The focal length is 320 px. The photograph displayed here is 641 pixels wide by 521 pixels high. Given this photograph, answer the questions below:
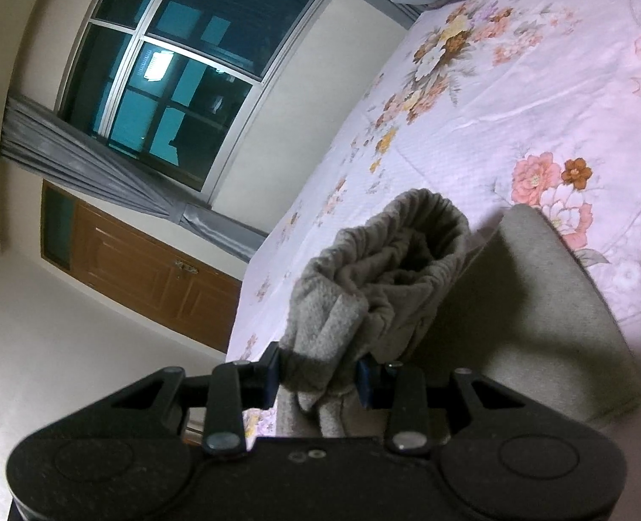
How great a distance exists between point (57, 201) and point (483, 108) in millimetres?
2743

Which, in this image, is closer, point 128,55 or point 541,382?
point 541,382

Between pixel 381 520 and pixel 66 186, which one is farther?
pixel 66 186

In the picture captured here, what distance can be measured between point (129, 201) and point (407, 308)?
6.823ft

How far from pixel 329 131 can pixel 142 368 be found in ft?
7.28

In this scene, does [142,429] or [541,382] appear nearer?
[142,429]

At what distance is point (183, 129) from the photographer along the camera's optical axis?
1.75 m

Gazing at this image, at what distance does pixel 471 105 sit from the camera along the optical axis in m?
0.37

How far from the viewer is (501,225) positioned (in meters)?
0.24

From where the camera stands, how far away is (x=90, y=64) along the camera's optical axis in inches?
54.65

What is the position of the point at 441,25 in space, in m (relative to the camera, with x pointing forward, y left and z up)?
(0.649, -0.329, 0.656)

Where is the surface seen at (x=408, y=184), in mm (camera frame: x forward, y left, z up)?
(446, -129, 113)

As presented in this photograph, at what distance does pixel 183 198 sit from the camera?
6.114ft

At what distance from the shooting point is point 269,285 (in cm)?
103.7

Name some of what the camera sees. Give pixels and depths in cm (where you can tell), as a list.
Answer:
- pants (380, 276)
- window (168, 84)
- wooden door (139, 266): 214.7 cm

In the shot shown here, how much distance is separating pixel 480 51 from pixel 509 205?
0.36m

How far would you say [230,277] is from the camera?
2202 mm

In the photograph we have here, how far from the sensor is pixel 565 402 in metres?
0.13
